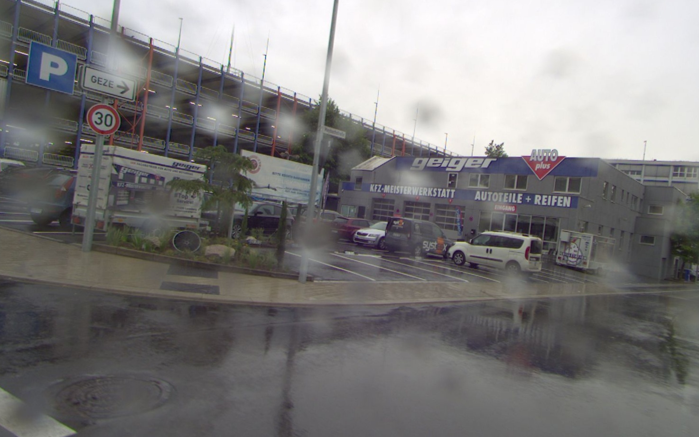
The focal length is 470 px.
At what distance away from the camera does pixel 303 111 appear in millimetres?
62396

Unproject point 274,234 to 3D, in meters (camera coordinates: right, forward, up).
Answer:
(-2.55, 16.26, -0.53)

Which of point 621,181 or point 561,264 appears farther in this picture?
point 621,181

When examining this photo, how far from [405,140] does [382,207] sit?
2612 cm

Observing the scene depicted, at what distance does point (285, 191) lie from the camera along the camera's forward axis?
53.6 ft

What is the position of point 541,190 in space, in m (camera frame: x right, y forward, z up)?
(17.85, 42.60, 2.57)

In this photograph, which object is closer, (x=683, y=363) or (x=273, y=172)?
(x=683, y=363)

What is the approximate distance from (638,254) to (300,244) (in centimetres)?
4631

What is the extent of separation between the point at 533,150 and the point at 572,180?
18.2 ft

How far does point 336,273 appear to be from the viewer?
12.3 m

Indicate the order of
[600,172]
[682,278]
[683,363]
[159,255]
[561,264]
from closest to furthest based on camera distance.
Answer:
[683,363] < [159,255] < [561,264] < [600,172] < [682,278]

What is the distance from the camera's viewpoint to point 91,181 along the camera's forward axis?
11348 mm

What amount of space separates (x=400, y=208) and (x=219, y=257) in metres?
39.9

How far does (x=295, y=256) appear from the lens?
1653 cm

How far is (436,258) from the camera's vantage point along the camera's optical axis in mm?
24188

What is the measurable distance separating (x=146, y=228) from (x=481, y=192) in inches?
1401

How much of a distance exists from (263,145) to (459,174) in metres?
23.7

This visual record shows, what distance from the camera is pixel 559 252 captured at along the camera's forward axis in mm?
33706

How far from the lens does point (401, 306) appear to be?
9.11 metres

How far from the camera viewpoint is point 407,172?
5402 cm

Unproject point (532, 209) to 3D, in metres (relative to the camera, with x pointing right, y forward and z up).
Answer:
(15.62, 39.11, 0.79)

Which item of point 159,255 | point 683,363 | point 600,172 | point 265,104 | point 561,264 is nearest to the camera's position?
point 683,363

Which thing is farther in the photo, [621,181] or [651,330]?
[621,181]
